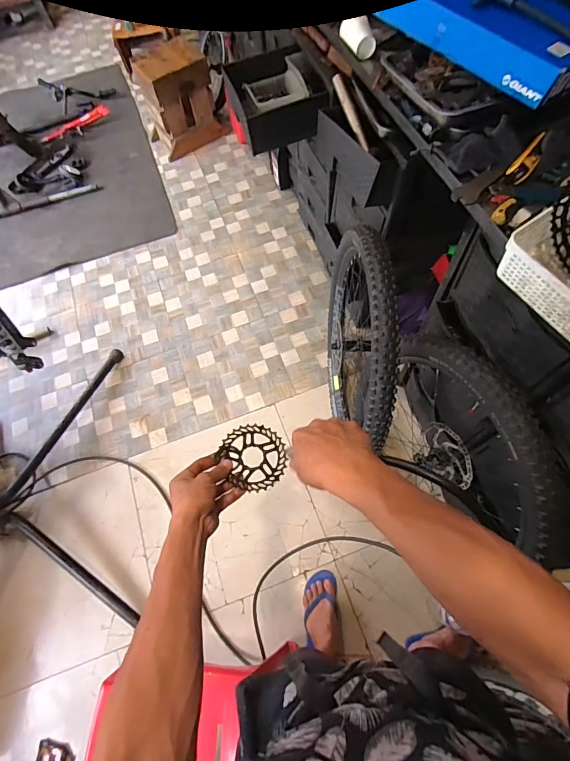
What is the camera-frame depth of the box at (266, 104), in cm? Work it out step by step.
Opposite edges: (263, 53), (294, 143)
Actual span across the view ≈ 31.1 cm
Span in the image = √((294 − 263)² + (143 − 53)²) = 95 px
Focal length ≈ 390 px
Depth = focal length × actual span ÷ span in the image = 390 × 31.1 ÷ 95 = 127.7 cm
